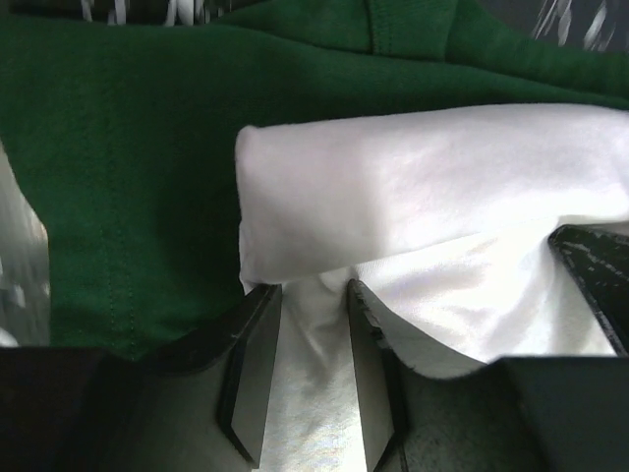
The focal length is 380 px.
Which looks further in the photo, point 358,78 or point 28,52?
point 358,78

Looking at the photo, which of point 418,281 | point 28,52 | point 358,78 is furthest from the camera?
point 418,281

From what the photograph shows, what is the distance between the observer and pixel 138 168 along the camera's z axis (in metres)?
0.12

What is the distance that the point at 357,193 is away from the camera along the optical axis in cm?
11.6

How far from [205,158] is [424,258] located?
8.5 cm

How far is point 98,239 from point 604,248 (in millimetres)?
186

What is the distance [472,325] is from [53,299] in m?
0.16

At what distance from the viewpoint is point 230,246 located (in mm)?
137

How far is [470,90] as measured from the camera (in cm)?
13.6

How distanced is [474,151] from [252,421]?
106mm

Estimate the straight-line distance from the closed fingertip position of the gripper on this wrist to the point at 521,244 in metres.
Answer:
0.09

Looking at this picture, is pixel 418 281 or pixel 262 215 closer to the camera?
pixel 262 215

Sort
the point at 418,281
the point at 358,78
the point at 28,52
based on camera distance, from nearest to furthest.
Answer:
the point at 28,52 < the point at 358,78 < the point at 418,281

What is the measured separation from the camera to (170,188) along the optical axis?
0.397 feet

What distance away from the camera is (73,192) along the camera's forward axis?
112mm

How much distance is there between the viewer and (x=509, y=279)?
0.510 ft

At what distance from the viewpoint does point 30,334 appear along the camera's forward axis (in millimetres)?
130

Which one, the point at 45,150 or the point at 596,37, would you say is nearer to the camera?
the point at 45,150

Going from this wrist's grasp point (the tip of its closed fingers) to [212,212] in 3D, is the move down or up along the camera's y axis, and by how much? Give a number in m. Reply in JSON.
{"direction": "up", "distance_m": 0.028}

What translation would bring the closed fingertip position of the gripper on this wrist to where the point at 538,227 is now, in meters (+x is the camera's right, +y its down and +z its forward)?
(0.090, -0.024, 0.002)

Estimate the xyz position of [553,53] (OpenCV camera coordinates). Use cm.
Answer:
(9.5, -7.4, 15.1)

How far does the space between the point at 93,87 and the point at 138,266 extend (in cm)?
5.7

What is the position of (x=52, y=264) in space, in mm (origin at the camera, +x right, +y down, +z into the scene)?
(-84, 8, 121)

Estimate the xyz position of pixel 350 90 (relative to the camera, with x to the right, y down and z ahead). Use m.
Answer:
(0.011, -0.048, 0.124)

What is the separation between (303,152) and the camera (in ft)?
0.37

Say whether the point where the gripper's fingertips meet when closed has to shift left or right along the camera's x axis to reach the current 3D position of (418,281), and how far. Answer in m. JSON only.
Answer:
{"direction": "right", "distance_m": 0.041}

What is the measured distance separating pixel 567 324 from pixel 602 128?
85 millimetres
